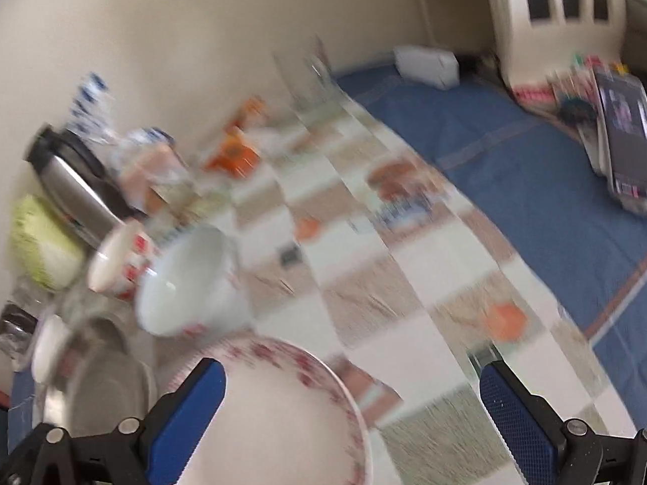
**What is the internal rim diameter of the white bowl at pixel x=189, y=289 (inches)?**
4.2 inches.

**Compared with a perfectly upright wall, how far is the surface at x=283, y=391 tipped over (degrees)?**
82°.

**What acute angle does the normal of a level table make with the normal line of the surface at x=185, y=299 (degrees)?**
20°.

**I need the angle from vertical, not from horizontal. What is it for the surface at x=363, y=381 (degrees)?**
90°.

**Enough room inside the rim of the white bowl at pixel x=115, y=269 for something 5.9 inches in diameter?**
No.

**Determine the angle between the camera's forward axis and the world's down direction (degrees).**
44°.

